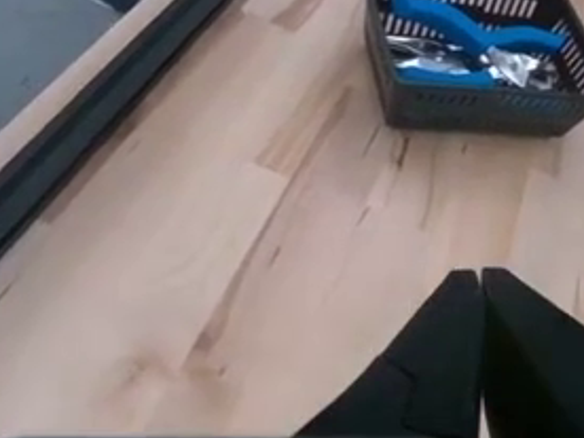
Q1. Estimate the camera's range to the spot at pixel (x=70, y=125).
A. 21.0 cm
B. 11.9 cm
C. 37.0 cm
D. 6.8 cm
A1. C

Q2. From the camera, how far is the spot at pixel (x=527, y=92)?
A. 40.0 cm
B. 110.4 cm
C. 66.4 cm
A2. A

Q3. Find out if the spot at pixel (x=475, y=87) is farther than 86 cm from the camera
A. No
B. Yes
A3. A

Q4. Range to the spot at pixel (x=49, y=392)?
A. 14.7 cm
B. 30.6 cm
C. 7.0 cm
D. 64.0 cm
A4. B

Q5. what is distance between the spot at pixel (x=527, y=92) and the spot at pixel (x=475, y=87)
A. 3.5 cm
B. 6.8 cm
A5. A

Q6. i need the depth for the spot at pixel (x=68, y=60)
A. 157.2 cm
B. 73.3 cm
C. 34.1 cm
D. 15.9 cm
A6. A

Q7. Let me know the depth of the spot at pixel (x=43, y=326).
A. 53.0 cm
B. 87.2 cm
C. 32.2 cm
A7. C

Q8. Say the depth of the spot at pixel (x=267, y=278).
A. 35.2 cm
B. 12.8 cm
C. 21.3 cm
A8. A

